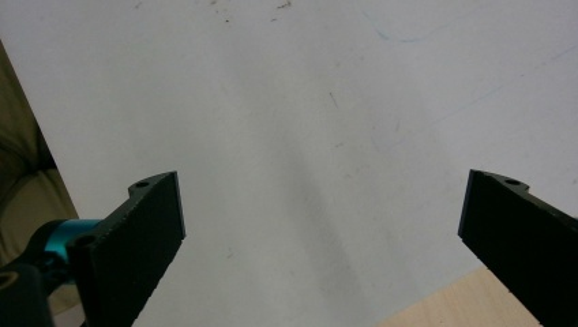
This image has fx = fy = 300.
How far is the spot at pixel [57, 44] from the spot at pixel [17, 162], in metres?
I get 0.255 m.
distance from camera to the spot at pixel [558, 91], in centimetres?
I'd estimate 26.0 cm.
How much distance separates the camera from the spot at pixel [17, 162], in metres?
Around 0.413 m.
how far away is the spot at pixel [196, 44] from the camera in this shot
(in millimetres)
Around 262 mm.
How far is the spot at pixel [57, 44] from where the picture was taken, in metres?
0.262 m or so.
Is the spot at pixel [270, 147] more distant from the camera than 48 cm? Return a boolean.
False
